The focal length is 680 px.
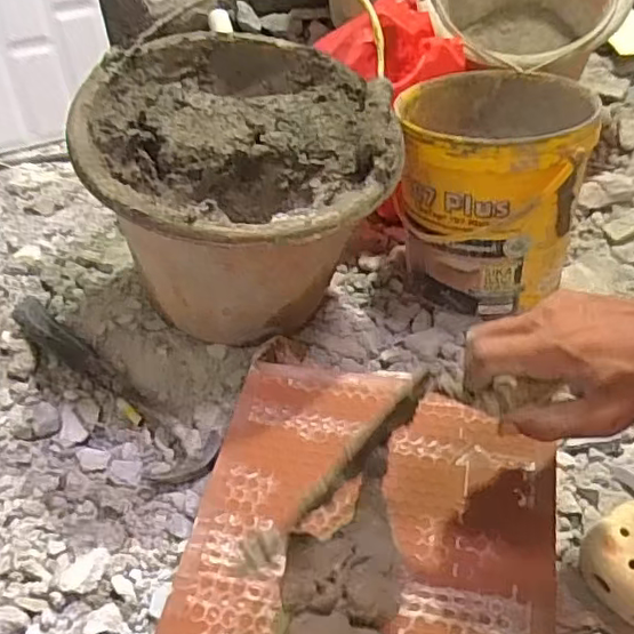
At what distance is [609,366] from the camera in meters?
0.383

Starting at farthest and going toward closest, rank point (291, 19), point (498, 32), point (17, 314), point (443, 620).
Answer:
point (291, 19) > point (498, 32) > point (17, 314) > point (443, 620)

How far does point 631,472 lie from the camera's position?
0.578 m

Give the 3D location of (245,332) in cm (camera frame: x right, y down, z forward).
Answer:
(-6.8, 1.6, 65.2)

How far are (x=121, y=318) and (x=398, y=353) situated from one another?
0.899 feet

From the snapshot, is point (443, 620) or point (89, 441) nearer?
point (443, 620)

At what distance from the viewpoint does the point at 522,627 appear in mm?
422

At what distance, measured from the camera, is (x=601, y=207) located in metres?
0.799

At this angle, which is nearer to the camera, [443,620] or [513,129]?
[443,620]

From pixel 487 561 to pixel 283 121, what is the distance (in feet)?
1.355

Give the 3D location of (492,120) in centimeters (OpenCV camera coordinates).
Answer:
(18.0, -20.0, 70.3)

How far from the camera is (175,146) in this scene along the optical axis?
0.609 m

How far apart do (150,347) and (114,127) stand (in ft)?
0.662

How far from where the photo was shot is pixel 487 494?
481mm

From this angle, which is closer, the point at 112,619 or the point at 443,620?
the point at 443,620

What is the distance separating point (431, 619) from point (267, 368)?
0.788 feet

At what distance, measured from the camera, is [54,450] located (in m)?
0.610

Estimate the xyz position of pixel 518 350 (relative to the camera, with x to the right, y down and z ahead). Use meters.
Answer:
(0.117, 0.019, 0.396)

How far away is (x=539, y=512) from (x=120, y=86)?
492 mm

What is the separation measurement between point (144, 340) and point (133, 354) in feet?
0.057

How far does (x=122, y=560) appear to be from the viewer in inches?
21.11

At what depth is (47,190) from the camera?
826mm

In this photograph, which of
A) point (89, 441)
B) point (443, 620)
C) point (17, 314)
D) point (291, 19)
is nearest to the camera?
point (443, 620)
